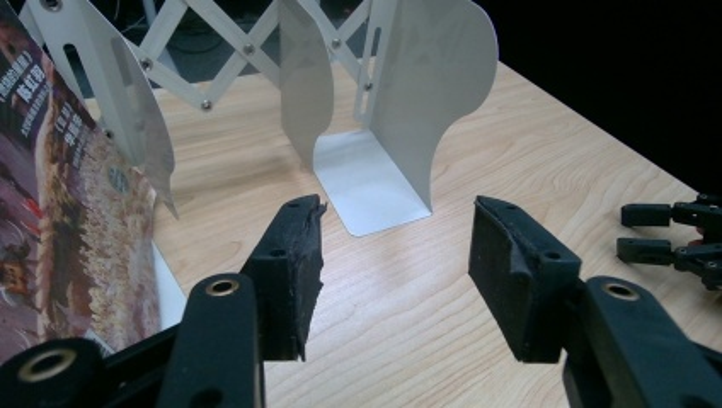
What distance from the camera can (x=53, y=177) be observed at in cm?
19.5

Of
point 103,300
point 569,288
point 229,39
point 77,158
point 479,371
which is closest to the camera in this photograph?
point 569,288

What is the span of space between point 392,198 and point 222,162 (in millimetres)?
164

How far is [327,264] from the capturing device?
0.29 meters

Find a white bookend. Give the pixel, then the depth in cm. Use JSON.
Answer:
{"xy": [401, 109], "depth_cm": 35.3}

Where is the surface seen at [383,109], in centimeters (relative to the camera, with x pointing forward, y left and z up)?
(38.0, -2.5, 9.7)

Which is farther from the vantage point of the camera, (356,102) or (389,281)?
(356,102)

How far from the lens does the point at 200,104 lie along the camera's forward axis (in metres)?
0.31

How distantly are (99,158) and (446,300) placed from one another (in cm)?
26.7

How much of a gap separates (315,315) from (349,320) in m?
0.03

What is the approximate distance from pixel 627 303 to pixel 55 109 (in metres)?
0.28

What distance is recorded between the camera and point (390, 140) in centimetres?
38.2

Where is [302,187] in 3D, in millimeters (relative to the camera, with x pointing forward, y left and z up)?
(343, 53, 15)

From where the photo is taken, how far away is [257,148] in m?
0.37

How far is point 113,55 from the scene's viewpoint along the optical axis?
21.2 centimetres

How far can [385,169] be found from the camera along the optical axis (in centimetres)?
37.7

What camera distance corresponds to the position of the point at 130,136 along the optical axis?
0.27 meters

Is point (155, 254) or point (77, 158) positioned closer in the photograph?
point (77, 158)
